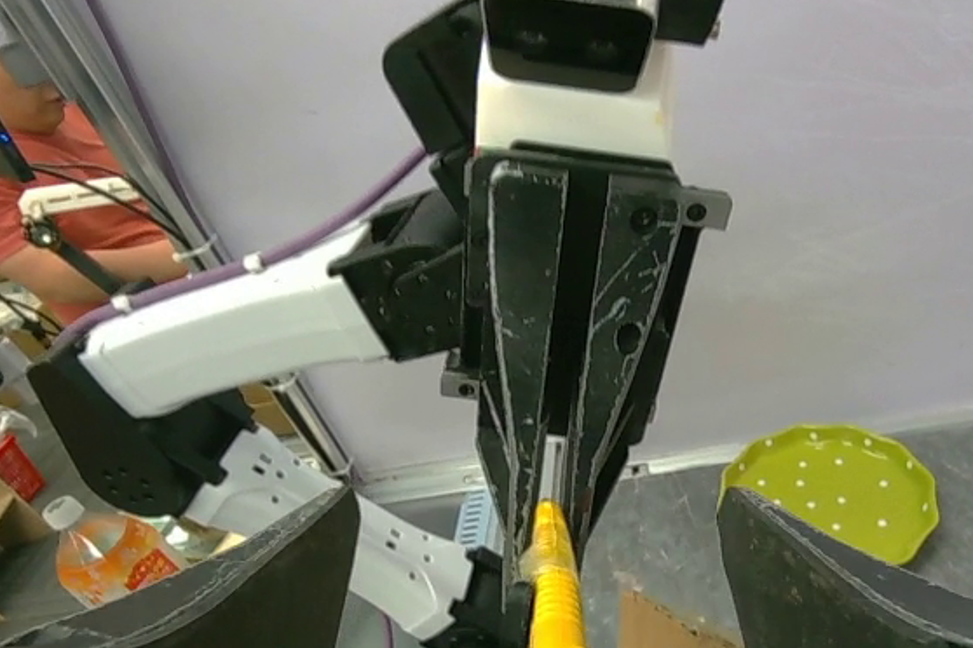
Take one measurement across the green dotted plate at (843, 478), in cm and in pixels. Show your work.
Real size ≈ 18.5 cm
Edges: (756, 442), (937, 522)
Size in the image = √((937 − 756)² + (522 − 442)²) = 198 px
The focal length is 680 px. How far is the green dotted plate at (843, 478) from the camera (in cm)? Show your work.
Depth = focal length × real size ÷ size in the image = 680 × 18.5 ÷ 198 = 63.5 cm
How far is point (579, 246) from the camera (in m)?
0.195
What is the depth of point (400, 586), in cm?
48.7
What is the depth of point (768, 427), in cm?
80.3
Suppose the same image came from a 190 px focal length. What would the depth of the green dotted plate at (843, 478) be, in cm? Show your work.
Depth = focal length × real size ÷ size in the image = 190 × 18.5 ÷ 198 = 17.8 cm
